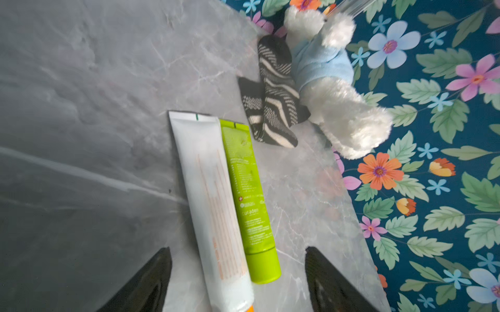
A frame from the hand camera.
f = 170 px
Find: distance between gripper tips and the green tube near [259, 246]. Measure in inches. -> 2.5
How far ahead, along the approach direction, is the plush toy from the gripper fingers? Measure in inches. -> 7.0
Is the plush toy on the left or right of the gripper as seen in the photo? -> right
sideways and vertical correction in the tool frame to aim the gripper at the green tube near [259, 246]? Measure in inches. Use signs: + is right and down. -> (0.6, 1.9)
